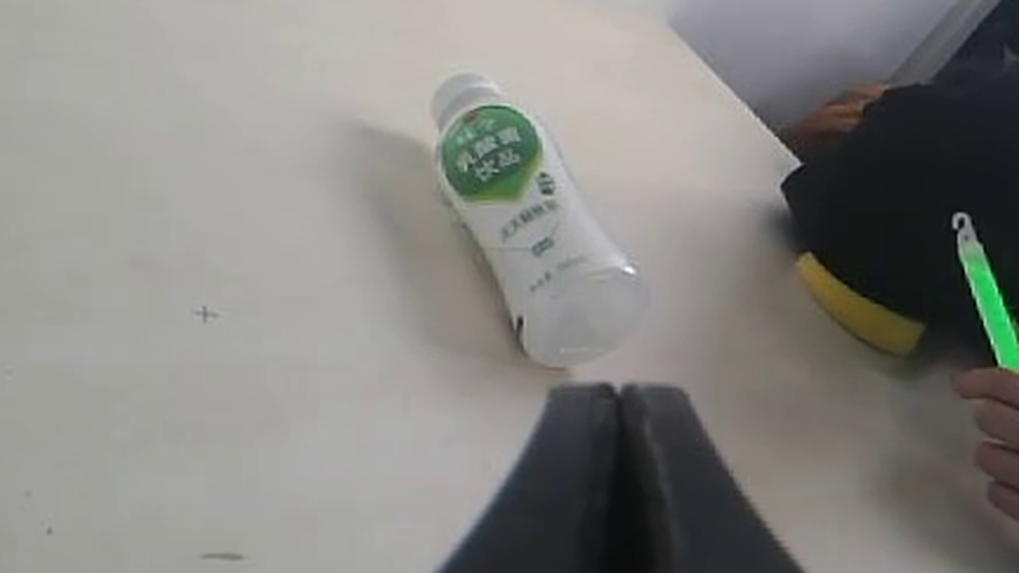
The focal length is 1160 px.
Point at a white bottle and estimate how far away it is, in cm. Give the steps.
Location: (576, 295)
Opposite edges: (480, 243), (574, 189)
Span in pixels = √((574 - 480)² + (243 - 189)²) = 108 px
True span ≈ 5.3 cm
Distance from the camera = focal length × true span / span in pixels = 1160 × 5.3 / 108 = 56.9 cm
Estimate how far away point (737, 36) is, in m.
1.30
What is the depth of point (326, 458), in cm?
41.4
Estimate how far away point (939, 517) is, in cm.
67.3
